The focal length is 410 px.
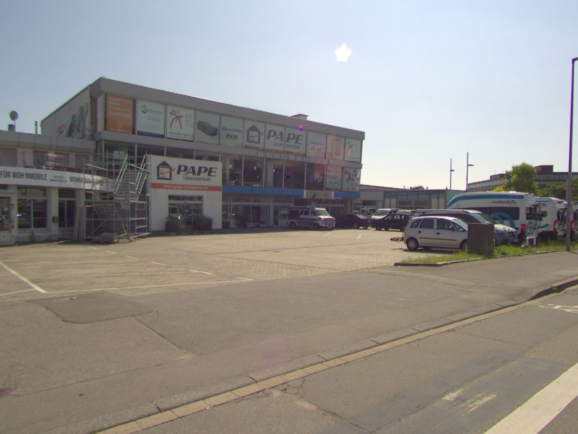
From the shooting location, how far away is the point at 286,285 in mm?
8706

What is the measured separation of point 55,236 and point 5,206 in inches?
118

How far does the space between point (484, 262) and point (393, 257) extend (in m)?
3.62

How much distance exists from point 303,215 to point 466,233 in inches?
894

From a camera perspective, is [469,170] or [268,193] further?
[469,170]

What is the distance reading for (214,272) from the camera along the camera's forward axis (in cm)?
1227

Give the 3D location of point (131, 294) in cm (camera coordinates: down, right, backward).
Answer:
(153, -324, -836)

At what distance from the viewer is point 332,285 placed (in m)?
8.95

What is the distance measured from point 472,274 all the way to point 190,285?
24.0 ft

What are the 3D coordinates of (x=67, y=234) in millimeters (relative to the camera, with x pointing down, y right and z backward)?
(1003, -13105, -23924)

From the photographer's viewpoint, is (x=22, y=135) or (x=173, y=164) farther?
(x=173, y=164)

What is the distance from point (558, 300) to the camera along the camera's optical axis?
8.87 meters

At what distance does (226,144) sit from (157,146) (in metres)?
6.64

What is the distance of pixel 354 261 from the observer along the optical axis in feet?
48.8

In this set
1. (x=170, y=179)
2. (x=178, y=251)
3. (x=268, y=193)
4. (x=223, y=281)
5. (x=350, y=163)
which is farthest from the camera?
(x=350, y=163)

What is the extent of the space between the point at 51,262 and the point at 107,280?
17.3ft

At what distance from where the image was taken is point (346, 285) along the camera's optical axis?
29.7ft

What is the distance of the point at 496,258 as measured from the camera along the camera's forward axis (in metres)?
14.7

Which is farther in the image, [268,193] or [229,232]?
[268,193]

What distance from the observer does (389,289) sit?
8.65 m

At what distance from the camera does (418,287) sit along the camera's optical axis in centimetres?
910

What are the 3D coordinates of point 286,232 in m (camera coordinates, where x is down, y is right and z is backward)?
(1.25, -0.25, -35.95)

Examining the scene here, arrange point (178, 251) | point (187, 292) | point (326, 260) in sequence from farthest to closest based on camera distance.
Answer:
point (178, 251)
point (326, 260)
point (187, 292)
